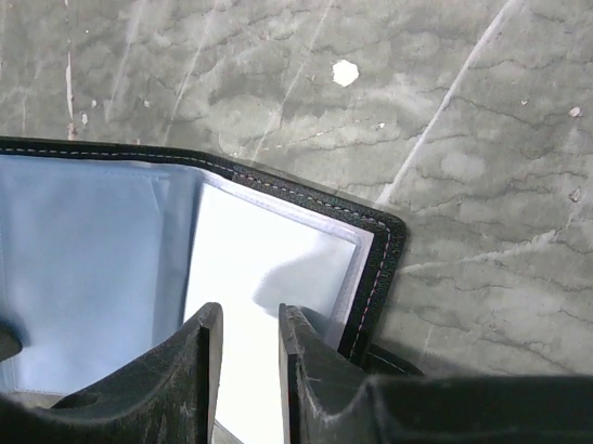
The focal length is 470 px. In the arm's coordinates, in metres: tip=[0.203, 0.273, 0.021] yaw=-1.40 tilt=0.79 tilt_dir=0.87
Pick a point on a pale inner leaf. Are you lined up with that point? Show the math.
Pale inner leaf: at (267, 271)
Going straight down, the gripper lands at: (269, 305)
Offset right in the image: about -0.001 m
Offset up in the image: about 0.011 m
Image right, in the arm's axes = (cos(yaw), sin(yaw)) = (cos(-1.40), sin(-1.40)) = (0.170, -0.985)
Image up, in the arm's axes = (-sin(yaw), cos(yaw)) = (0.985, 0.170)
Move = offset right * image right + offset up * image up = -0.001 * (0.170, -0.985) + 0.011 * (0.985, 0.170) = (0.011, 0.003) m
New position = tip + move = (0.203, 0.273) + (0.011, 0.003) = (0.214, 0.276) m
Distance to move = sqrt(0.011^2 + 0.003^2) = 0.011 m
Lined up (within 0.02 m)? 0.011 < 0.02, so yes
